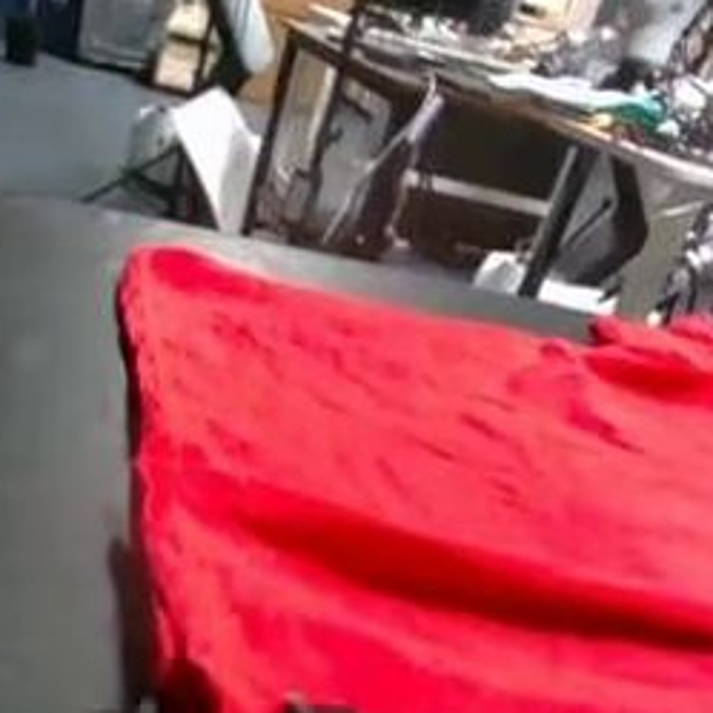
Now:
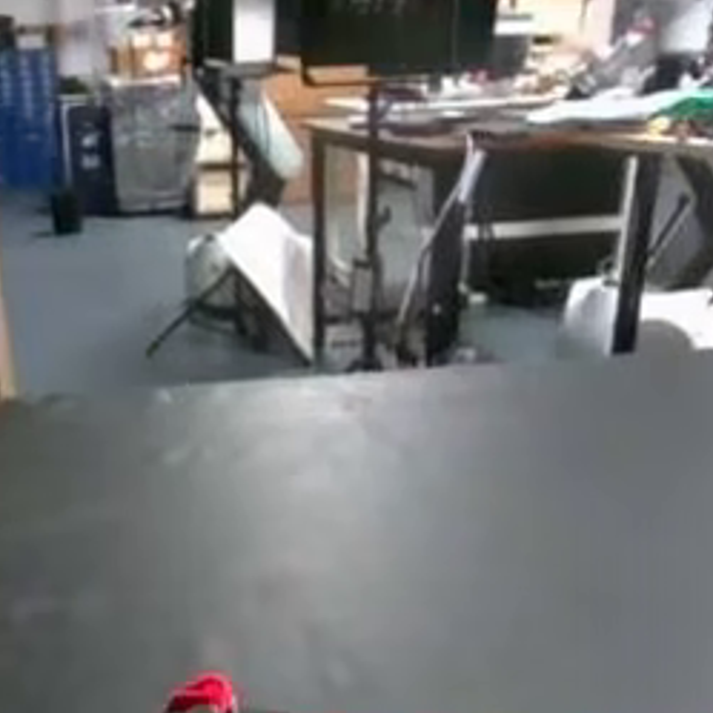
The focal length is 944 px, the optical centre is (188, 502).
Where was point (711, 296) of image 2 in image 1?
[601, 296]
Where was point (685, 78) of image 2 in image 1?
[639, 86]
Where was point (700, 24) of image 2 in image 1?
[667, 38]
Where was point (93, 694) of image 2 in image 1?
[21, 412]
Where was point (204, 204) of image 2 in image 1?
[164, 74]
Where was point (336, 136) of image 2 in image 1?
[311, 42]
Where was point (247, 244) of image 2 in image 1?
[197, 127]
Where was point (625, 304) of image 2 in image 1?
[529, 283]
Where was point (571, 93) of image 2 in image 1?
[537, 68]
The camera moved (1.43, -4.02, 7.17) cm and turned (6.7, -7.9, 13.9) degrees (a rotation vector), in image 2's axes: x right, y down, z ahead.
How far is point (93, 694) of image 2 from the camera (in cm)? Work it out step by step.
In image 1: (21, 412)
Lens distortion: small
Corrected for the turn = (21, 412) rotated by (-6.7, 7.9, -13.9) degrees = (149, 549)
Parallax in y = 549 − 694 = -145 px
Pixels from centre = 549 − 502 = 47 px
Depth = (focal length × move down − pixels from centre × move ahead) ÷ parallax = (944 × (-4.02) − 47 × 7.17) ÷ (-145) = (-3794.88 − 336.99) ÷ (-145) = -4131.87 ÷ (-145) = 28.5 cm
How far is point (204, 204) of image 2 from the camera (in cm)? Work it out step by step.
In image 1: (164, 74)
Lens distortion: small
Corrected for the turn = (164, 74) rotated by (-6.7, 7.9, -13.9) degrees = (207, 202)
Parallax in x = 207 − 204 = 3 px, too small to triangulate
Depth by eye ≈ 566.6 cm
